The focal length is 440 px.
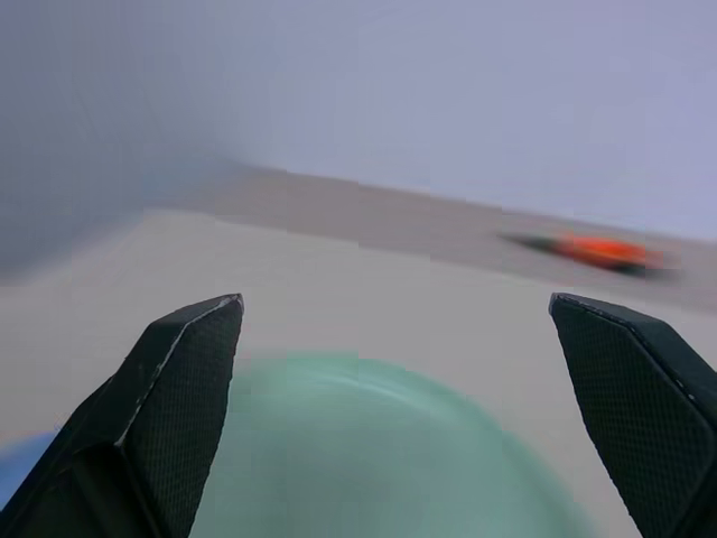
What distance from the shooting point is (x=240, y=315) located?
4.10 inches

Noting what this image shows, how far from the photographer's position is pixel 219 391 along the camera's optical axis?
0.087 m

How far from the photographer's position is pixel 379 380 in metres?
0.269

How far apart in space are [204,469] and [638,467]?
0.239 ft

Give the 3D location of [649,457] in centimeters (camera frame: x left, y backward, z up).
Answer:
(-4.5, -6.8, -2.9)

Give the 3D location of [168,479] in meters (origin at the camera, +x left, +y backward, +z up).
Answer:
(0.028, -0.065, -0.031)

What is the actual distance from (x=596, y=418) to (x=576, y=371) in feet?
0.036

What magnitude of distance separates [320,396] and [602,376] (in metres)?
0.193

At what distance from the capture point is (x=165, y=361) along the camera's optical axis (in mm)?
66

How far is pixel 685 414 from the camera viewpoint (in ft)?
0.199

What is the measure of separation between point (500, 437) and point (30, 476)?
210 millimetres

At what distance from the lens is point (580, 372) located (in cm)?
9.0

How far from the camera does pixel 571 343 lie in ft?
0.305

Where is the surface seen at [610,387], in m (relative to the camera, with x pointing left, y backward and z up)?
(-0.045, -0.079, -0.021)

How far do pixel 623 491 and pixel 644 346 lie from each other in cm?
2.5

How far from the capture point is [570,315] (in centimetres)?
9.3

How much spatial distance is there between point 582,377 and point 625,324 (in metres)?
0.018

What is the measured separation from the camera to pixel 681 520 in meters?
0.062
